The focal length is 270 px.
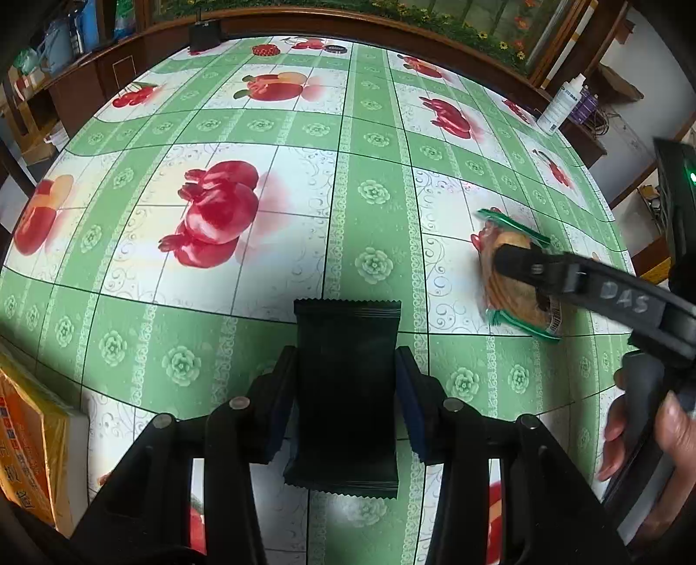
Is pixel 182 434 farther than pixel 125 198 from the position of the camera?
No

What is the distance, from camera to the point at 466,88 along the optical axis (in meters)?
0.33

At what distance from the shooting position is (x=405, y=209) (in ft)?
0.57

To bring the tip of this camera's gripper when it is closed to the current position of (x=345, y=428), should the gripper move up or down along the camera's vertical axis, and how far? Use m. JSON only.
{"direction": "down", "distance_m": 0.024}

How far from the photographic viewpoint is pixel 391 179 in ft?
0.61

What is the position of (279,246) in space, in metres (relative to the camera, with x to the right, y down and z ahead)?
(-0.037, -0.023, 0.147)

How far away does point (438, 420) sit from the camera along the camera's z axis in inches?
2.75

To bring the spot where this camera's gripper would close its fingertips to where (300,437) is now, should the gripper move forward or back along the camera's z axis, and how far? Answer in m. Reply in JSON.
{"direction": "back", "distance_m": 0.032}

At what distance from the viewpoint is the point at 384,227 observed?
165 millimetres

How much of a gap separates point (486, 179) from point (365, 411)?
0.23 meters

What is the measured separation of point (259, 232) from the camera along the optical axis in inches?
5.83

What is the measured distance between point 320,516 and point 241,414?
0.263 feet

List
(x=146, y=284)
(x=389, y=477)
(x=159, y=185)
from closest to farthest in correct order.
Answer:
1. (x=389, y=477)
2. (x=146, y=284)
3. (x=159, y=185)

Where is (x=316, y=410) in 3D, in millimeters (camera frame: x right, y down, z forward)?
(-12, 52, 104)

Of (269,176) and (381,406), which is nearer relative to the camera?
(381,406)

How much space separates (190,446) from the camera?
6.1 centimetres

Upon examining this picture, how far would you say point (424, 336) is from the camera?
0.465 feet

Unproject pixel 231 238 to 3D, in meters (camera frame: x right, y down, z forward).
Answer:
(-0.066, -0.028, 0.143)

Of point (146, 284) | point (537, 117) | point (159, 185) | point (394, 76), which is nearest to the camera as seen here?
point (146, 284)

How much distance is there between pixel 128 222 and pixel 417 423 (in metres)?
0.20

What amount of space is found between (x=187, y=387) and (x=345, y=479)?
0.278 ft

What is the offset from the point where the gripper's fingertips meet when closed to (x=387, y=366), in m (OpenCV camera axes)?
(0.019, 0.000, -0.018)

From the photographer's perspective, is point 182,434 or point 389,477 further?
point 389,477

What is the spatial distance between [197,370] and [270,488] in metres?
0.07

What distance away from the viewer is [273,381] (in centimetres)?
8.9

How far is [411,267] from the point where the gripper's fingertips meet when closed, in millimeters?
67

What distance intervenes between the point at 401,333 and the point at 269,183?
12.6cm
